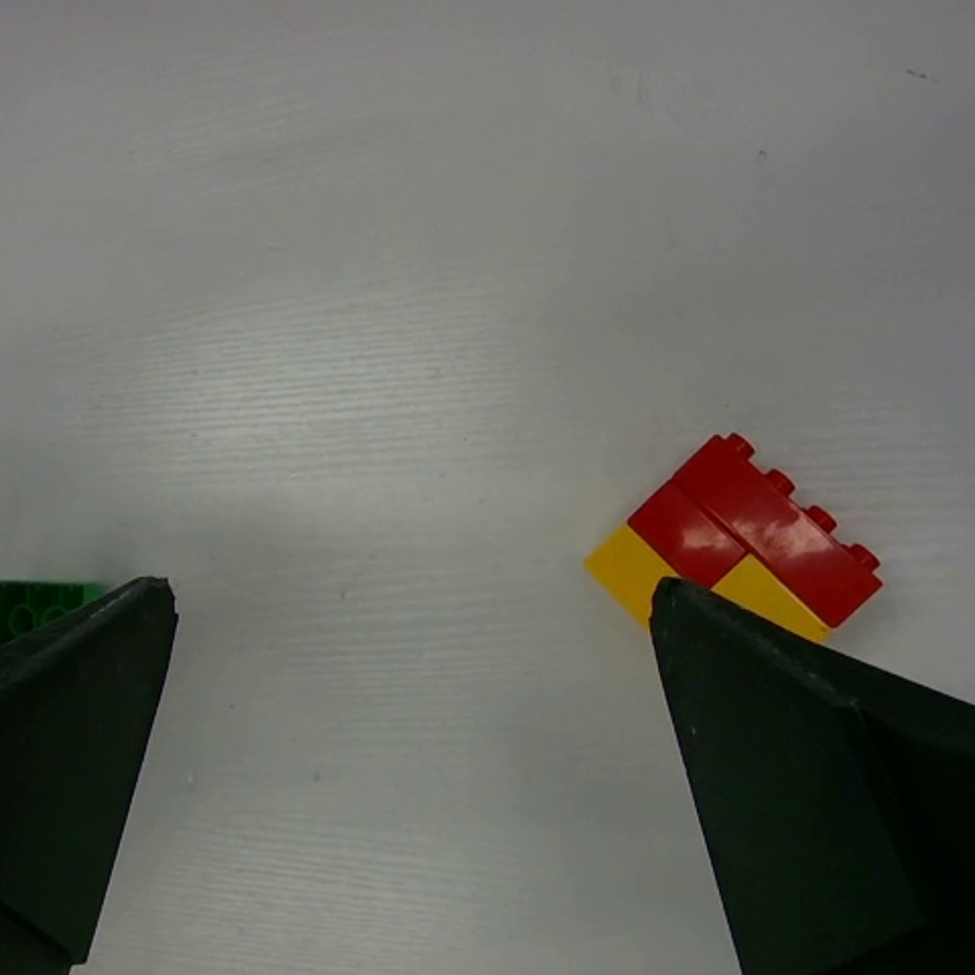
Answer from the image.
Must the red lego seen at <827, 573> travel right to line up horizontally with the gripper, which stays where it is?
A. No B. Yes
A

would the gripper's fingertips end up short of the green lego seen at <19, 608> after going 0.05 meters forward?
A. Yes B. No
A

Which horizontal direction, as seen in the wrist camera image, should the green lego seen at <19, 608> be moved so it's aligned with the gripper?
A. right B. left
A

